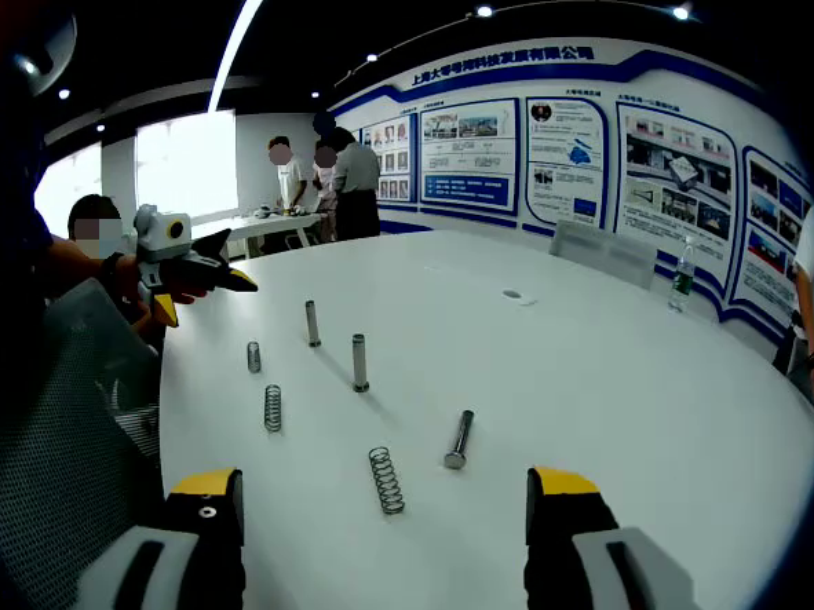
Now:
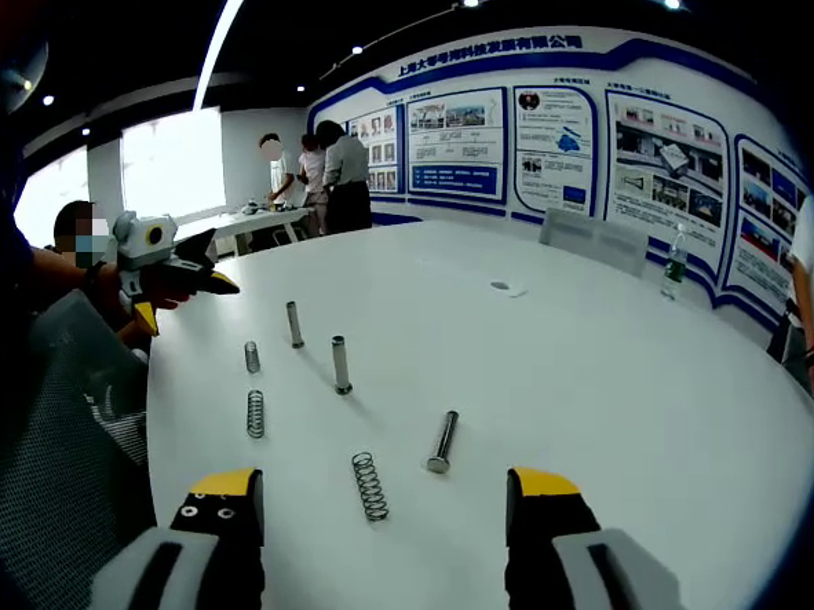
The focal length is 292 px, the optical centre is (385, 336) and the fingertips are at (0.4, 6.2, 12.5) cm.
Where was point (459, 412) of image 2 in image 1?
[474, 412]
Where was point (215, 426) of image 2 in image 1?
[227, 420]
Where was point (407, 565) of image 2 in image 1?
[421, 559]
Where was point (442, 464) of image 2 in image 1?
[459, 460]
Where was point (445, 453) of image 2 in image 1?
[462, 450]
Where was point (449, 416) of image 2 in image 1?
[465, 415]
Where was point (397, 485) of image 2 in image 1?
[413, 480]
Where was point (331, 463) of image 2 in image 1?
[346, 458]
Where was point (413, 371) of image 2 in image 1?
[428, 371]
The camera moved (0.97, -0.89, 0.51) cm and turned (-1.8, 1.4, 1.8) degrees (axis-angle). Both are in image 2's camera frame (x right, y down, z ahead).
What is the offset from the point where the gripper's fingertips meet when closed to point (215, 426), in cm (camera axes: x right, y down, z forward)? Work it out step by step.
Match in image 1: (227, 420)
Lens distortion: too large to triangulate
Depth: about 23.2 cm
Right of the camera: about -16.0 cm
Down from the camera: about 8.5 cm
Offset = (right, down, depth) - fingertips = (-16.0, 8.5, 23.2) - (0.4, 6.2, 12.5) = (-16.4, 2.3, 10.7) cm
If I closed now, would that point be between the fingertips? no
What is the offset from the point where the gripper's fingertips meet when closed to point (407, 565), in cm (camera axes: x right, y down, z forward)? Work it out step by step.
Match in image 1: (421, 559)
Lens distortion: too large to triangulate
Depth: about 13.5 cm
Right of the camera: about 1.3 cm
Down from the camera: about 13.7 cm
Offset = (right, down, depth) - fingertips = (1.3, 13.7, 13.5) - (0.4, 6.2, 12.5) = (0.9, 7.5, 1.0) cm
If I closed now, would that point be between the fingertips? no
